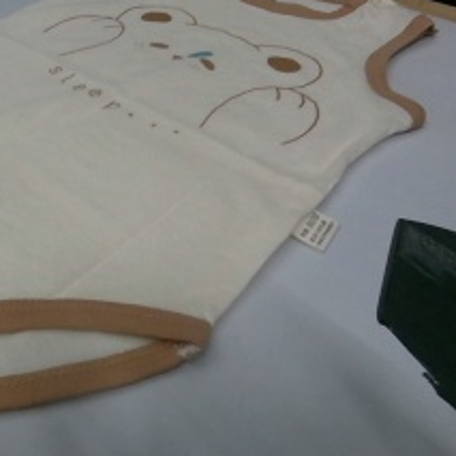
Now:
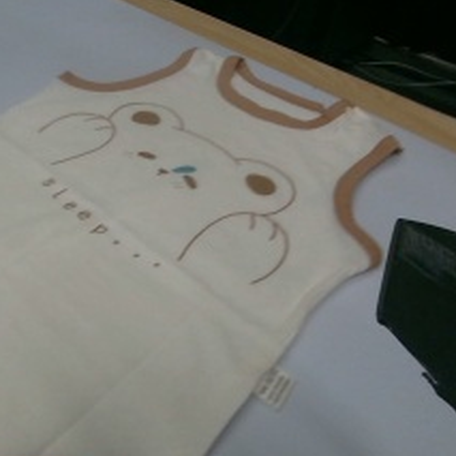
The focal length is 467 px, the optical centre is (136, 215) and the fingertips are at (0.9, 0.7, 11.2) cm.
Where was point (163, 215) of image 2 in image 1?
[181, 91]
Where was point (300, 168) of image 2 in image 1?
[326, 49]
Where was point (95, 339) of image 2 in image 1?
[112, 194]
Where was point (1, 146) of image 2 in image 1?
[3, 43]
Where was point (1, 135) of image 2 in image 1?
[3, 35]
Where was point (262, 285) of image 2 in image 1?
[295, 144]
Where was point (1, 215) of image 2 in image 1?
[5, 97]
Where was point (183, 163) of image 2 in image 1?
[198, 50]
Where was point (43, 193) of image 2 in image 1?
[51, 79]
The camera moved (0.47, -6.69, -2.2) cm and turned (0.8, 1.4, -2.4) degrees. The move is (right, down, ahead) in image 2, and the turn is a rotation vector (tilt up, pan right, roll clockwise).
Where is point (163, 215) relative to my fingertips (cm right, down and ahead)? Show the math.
Same point in image 1: (181, 91)
Lens distortion: small
Corrected for the turn = (181, 91) rotated by (-0.8, -1.4, 2.4) degrees = (174, 100)
Disparity in y = 100 - 215 = -115 px
Pixels from centre = 100 - 215 = -115 px
Depth = (focal length · move down - pixels from centre · move ahead) / disparity = (467 · (-6.69) - (-115) · (-2.2)) / (-115) = (-3124.23 - 253) / (-115) = -3377.23 / (-115) = 29.4 cm
Right of the camera = (x - centre x) · depth / focal length = (163 - 136) · 29.4 / 467 = 1.7 cm
Down from the camera = (y - centre y) · depth / focal length = (215 - 215) · 29.4 / 467 = 0.0 cm
Offset = (right, down, depth) - fingertips = (1.7, 0.0, 29.4) - (0.9, 0.7, 11.2) = (0.8, -0.7, 18.2) cm
If I closed now, would that point be between the fingertips? no
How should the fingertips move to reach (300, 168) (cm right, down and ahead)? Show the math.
Same point in image 1: (326, 49)
Lens distortion: small
Corrected for the turn = (326, 49) rotated by (-0.8, -1.4, 2.4) degrees = (318, 66)
Disparity in y = 66 - 168 = -102 px
Pixels from centre = 66 - 215 = -149 px
Depth = (focal length · move down - pixels from centre · move ahead) / disparity = (467 · (-6.69) - (-149) · (-2.2)) / (-102) = (-3124.23 - 327.8) / (-102) = -3452.03 / (-102) = 33.8 cm
Right of the camera = (x - centre x) · depth / focal length = (300 - 136) · 33.8 / 467 = 11.9 cm
Down from the camera = (y - centre y) · depth / focal length = (168 - 215) · 33.8 / 467 = -3.4 cm
Offset = (right, down, depth) - fingertips = (11.9, -3.4, 33.8) - (0.9, 0.7, 11.2) = (11.0, -4.1, 22.6) cm
If I closed now, would that point be between the fingertips? no
